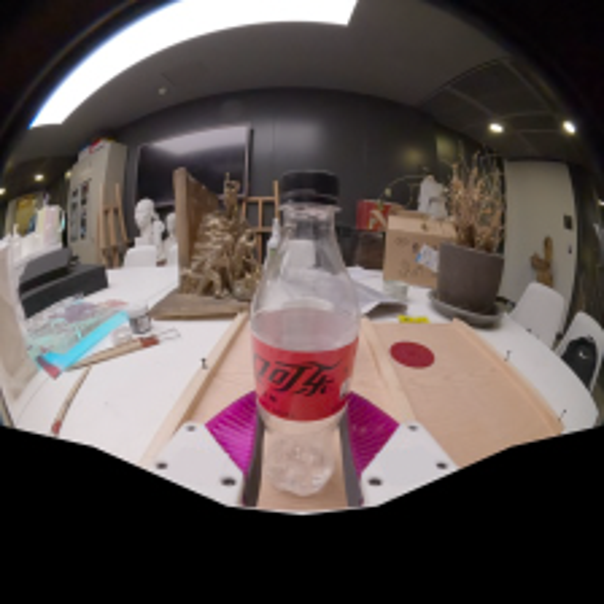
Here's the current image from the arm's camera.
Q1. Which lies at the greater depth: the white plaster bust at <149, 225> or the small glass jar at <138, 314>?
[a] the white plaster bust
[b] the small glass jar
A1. a

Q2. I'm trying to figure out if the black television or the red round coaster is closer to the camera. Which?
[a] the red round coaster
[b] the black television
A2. a

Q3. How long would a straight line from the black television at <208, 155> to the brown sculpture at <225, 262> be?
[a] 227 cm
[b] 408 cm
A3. a

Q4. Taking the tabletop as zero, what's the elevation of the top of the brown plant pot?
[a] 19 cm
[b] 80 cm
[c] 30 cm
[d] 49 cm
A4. a

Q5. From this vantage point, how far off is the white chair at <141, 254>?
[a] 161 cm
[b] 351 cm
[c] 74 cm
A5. a

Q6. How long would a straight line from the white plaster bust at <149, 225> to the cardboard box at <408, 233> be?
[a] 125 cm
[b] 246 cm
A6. b

